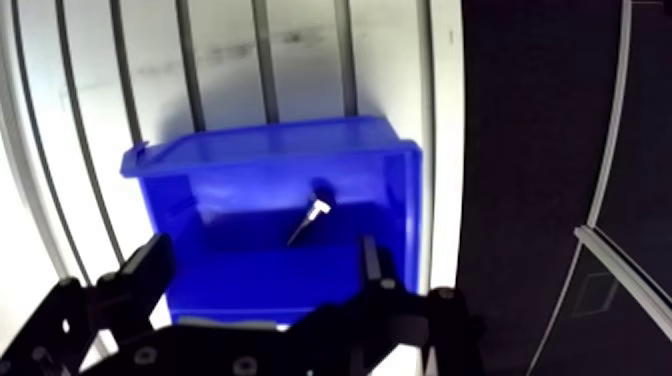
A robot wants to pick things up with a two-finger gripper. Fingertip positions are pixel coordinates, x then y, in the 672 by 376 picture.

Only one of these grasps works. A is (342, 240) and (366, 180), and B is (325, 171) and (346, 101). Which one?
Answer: B

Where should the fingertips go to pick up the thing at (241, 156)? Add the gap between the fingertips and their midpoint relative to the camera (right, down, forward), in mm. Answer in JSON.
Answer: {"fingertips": [[269, 172], [289, 112]], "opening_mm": 35, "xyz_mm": [-28, -29, 201]}

